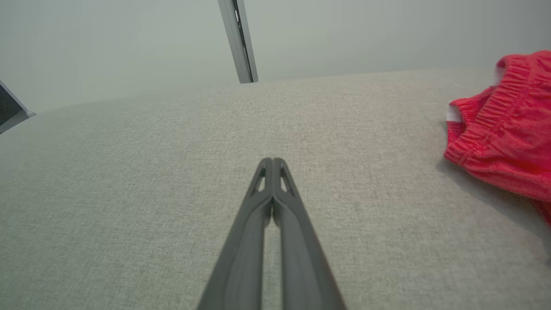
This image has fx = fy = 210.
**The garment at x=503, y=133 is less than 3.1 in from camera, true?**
no

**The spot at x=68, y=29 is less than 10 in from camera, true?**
no

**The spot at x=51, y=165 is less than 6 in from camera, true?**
no

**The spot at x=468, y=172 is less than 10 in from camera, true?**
yes

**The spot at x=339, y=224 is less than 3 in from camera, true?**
no

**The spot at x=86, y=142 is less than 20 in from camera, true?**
yes

